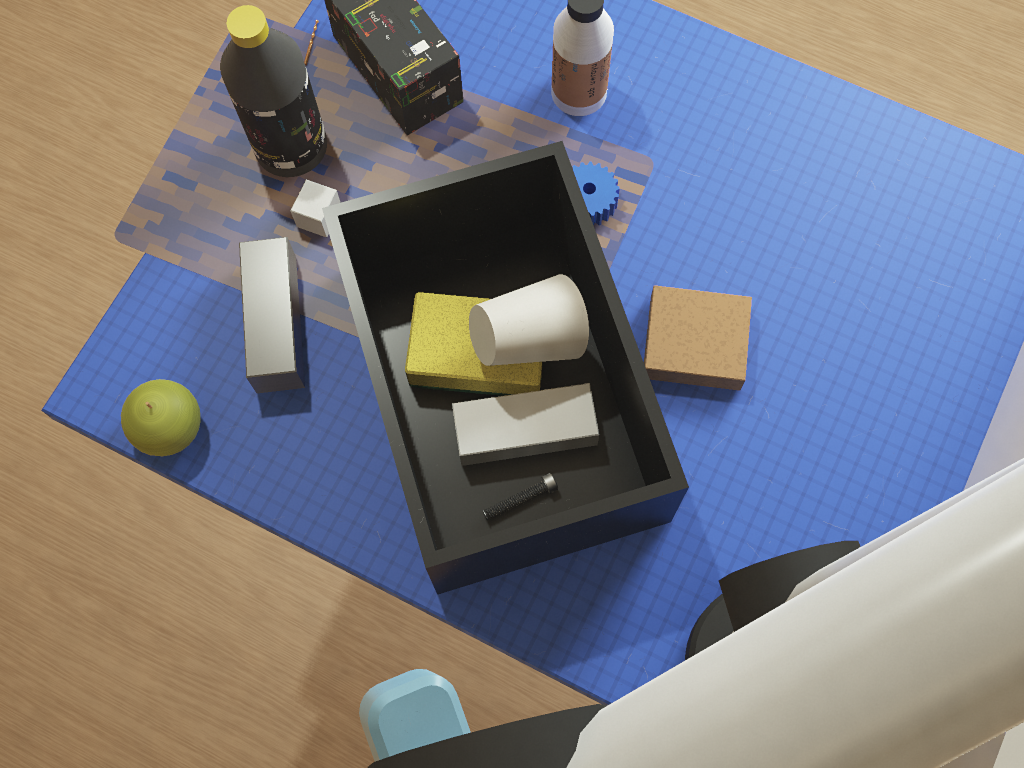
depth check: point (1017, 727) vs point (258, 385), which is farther point (258, 385)
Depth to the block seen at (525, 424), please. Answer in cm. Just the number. 100.0
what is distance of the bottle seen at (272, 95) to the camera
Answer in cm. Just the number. 99.0
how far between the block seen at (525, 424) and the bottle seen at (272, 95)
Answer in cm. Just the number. 33.5
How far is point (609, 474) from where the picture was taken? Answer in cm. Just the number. 101.9
